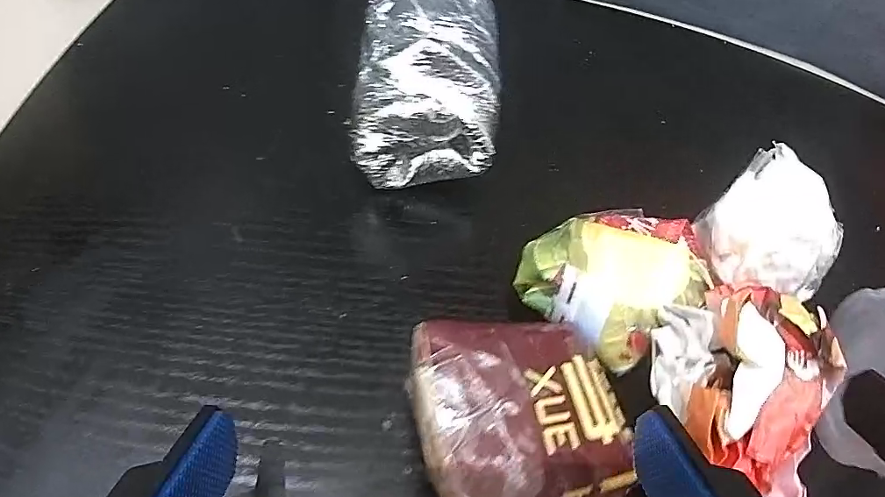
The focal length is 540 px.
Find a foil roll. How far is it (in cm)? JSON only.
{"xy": [424, 119], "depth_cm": 17.0}
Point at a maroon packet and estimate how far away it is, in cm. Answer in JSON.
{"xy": [522, 424], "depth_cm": 12.1}
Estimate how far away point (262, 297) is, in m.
0.16
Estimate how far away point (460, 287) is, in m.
0.17
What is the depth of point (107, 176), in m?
0.18
